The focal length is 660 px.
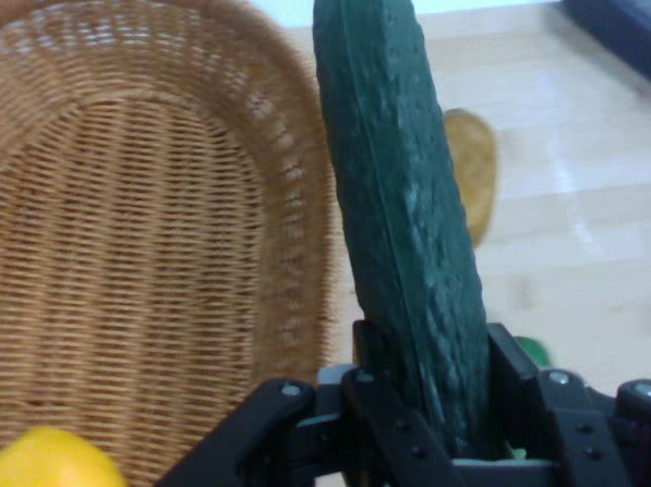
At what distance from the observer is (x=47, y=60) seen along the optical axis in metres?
0.416

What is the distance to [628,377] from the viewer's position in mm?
395

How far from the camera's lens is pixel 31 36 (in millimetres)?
404

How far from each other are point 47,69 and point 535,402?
38.7 centimetres

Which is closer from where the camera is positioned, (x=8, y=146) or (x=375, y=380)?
(x=375, y=380)

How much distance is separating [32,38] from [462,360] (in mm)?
365

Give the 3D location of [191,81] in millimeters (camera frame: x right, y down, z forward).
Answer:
(-87, -105, 426)

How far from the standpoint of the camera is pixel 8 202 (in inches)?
16.08

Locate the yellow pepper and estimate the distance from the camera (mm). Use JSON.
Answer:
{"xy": [49, 466], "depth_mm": 306}

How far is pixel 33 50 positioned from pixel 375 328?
348 mm

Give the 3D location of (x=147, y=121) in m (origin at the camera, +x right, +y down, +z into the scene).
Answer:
(-0.114, -0.079, 0.426)

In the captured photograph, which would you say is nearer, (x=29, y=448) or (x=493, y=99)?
(x=29, y=448)

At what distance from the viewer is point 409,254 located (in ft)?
0.488

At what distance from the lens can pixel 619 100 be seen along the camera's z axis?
1.466 feet

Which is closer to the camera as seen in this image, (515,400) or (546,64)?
(515,400)

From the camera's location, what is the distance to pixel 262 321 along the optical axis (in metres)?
0.388

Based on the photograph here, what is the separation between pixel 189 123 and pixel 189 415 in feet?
0.601

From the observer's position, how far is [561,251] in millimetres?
416

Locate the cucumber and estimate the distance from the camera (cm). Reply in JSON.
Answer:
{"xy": [404, 219], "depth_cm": 15.0}
